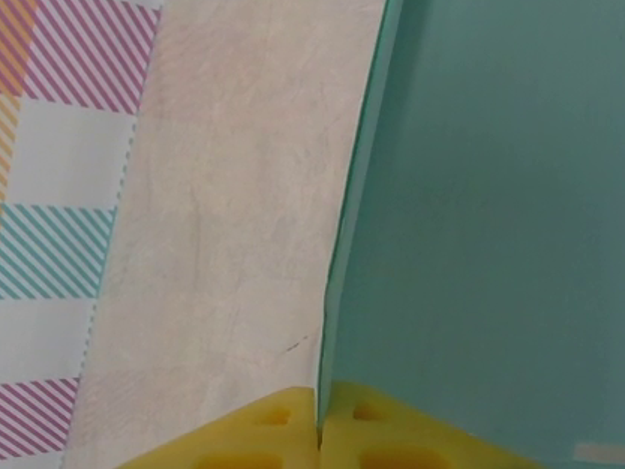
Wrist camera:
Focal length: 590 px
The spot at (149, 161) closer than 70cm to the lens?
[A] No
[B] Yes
B
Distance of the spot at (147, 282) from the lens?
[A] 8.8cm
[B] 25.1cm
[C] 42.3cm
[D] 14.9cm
C
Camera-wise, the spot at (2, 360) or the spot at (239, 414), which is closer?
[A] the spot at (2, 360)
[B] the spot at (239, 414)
B
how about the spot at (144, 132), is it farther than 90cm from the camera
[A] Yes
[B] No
B
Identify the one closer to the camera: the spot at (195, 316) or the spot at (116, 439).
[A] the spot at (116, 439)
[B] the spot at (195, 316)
B
